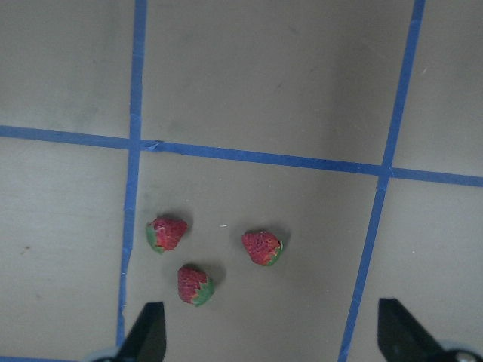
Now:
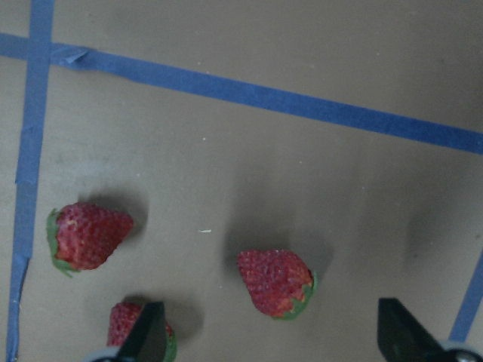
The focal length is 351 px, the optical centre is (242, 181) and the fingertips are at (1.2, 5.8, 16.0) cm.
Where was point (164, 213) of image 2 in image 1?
[201, 219]
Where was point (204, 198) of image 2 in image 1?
[222, 209]
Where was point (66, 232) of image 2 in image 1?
[160, 233]
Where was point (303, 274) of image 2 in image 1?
[275, 243]
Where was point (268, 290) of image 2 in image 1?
[258, 251]
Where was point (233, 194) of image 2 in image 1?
[237, 206]
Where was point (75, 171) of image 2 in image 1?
[154, 201]
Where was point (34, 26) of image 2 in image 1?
[131, 133]
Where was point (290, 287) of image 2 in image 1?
[269, 249]
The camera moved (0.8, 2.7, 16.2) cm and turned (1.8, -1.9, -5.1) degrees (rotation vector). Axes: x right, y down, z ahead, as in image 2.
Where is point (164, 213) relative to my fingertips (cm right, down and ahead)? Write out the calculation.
Match in image 1: (201, 219)
Lens distortion: small
With the camera's turn undone = (201, 219) rotated by (-1.8, 1.9, 5.1) degrees = (209, 227)
Disparity in x = 209 - 164 = 45 px
Pixels from centre = 209 - 242 = -33 px
Depth = (focal length · move right - pixels from centre · move ahead) / disparity = (351 · 0.8 - (-33) · 16.2) / 45 = (280.8 - (-534.6)) / 45 = 815.4 / 45 = 18.1 cm
Right of the camera = (x - centre x) · depth / focal length = (164 - 242) · 18.1 / 351 = -4.0 cm
Down from the camera = (y - centre y) · depth / focal length = (213 - 181) · 18.1 / 351 = 1.7 cm
From the fingertips = (right, down, depth) - fingertips = (-4.0, 1.7, 18.1) - (1.2, 5.8, 16.0) = (-5.2, -4.1, 2.1) cm
Would closing now pinch that exact spot? no
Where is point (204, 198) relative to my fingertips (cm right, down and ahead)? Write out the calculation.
Match in image 1: (222, 209)
Lens distortion: small
With the camera's turn undone = (222, 209) rotated by (-1.8, 1.9, 5.1) degrees = (231, 219)
Disparity in x = 231 - 204 = 27 px
Pixels from centre = 231 - 242 = -11 px
Depth = (focal length · move right - pixels from centre · move ahead) / disparity = (351 · 0.8 - (-11) · 16.2) / 27 = (280.8 - (-178.2)) / 27 = 459 / 27 = 17.0 cm
Right of the camera = (x - centre x) · depth / focal length = (204 - 242) · 17.0 / 351 = -1.8 cm
Down from the camera = (y - centre y) · depth / focal length = (198 - 181) · 17.0 / 351 = 0.8 cm
From the fingertips = (right, down, depth) - fingertips = (-1.8, 0.8, 17.0) - (1.2, 5.8, 16.0) = (-3.0, -5.0, 1.0) cm
Would closing now pinch that exact spot? no
